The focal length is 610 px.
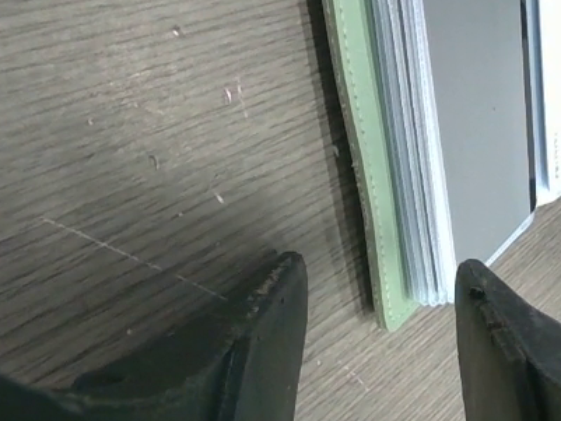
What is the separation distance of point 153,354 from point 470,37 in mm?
113

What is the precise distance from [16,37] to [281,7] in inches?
2.13

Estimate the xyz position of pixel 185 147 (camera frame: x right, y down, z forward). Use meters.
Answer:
(-0.019, -0.013, 0.128)

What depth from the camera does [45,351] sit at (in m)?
0.121

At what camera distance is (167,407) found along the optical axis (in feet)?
0.198

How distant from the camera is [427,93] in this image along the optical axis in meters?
0.147

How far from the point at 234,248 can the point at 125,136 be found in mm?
36

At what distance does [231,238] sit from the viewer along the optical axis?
0.460ft

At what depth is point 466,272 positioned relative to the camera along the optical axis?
0.412 feet

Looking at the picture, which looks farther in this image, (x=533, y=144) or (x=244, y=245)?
(x=533, y=144)

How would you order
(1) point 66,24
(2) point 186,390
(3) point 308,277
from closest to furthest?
1. (2) point 186,390
2. (1) point 66,24
3. (3) point 308,277

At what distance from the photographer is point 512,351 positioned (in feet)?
0.267

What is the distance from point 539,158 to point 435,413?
9.6 cm

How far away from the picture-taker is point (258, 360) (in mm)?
96

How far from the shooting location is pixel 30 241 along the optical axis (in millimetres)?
114

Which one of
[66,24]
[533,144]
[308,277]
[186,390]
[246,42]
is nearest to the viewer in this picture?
[186,390]

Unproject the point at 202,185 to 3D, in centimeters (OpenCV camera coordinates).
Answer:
(-1.6, -0.5, 13.3)

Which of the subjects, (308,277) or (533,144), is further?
(533,144)

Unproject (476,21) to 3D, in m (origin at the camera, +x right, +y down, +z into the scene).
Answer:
(0.051, -0.050, 0.152)

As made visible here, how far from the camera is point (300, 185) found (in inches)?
5.86

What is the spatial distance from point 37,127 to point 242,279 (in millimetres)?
55

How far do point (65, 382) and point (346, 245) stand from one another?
2.91 inches

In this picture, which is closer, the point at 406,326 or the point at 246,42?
the point at 246,42
